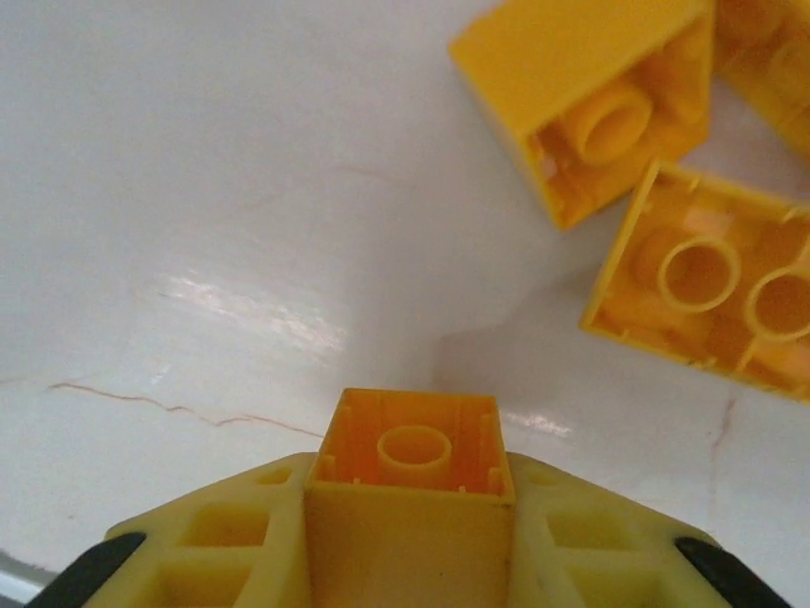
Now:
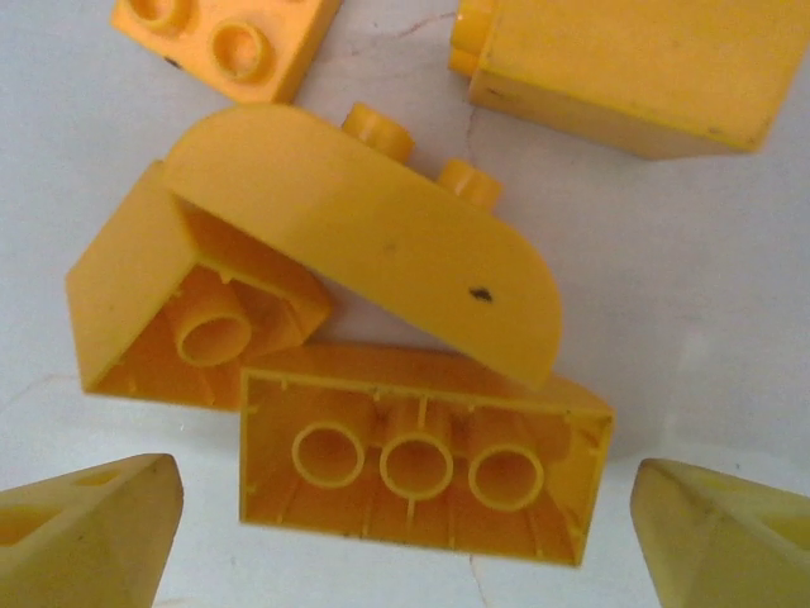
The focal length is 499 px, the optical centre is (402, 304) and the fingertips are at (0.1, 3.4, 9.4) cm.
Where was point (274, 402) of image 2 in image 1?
[668, 204]
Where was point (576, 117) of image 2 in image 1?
out of view
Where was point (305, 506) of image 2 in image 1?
[648, 327]
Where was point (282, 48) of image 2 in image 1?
out of view
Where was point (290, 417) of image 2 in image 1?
[675, 227]
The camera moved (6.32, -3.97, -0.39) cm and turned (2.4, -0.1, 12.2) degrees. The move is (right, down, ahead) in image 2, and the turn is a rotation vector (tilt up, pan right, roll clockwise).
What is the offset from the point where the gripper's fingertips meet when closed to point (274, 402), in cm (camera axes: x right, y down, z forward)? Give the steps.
Match in image 1: (668, 204)
Lens distortion: small
With the camera's turn undone = (668, 204) rotated by (-2.4, 0.1, -12.2) degrees = (642, 172)
Disparity in x = 642 − 274 = 368 px
Pixels from centre = 642 − 402 = 240 px
Depth = (focal length × move right − pixels from centre × move ahead) ÷ disparity = (499 × 6.32 − 240 × (-0.39)) ÷ 368 = (3153.68 − (-93.6)) ÷ 368 = 3247.28 ÷ 368 = 8.8 cm
Right of the camera = (x − centre x) × depth ÷ focal length = (274 − 402) × 8.8 ÷ 499 = -2.3 cm
Down from the camera = (y − centre y) × depth ÷ focal length = (402 − 304) × 8.8 ÷ 499 = 1.7 cm
From the fingertips = (right, down, depth) − fingertips = (-2.3, 1.7, 8.8) − (0.1, 3.4, 9.4) = (-2.4, -1.7, -0.6) cm
Is that point where the fingertips would close? maybe
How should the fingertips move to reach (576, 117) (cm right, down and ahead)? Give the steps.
Match in image 1: out of view, so can't triangulate
Depth by eye ≈ 7.6 cm
Right of the camera = (x − centre x) × depth ÷ focal length = (576 − 402) × 7.6 ÷ 499 = 2.7 cm
Down from the camera = (y − centre y) × depth ÷ focal length = (117 − 304) × 7.6 ÷ 499 = -2.8 cm
From the fingertips = (right, down, depth) − fingertips = (2.7, -2.8, 7.6) − (0.1, 3.4, 9.4) = (2.6, -6.2, -1.8) cm
Is that point where the fingertips would close? no
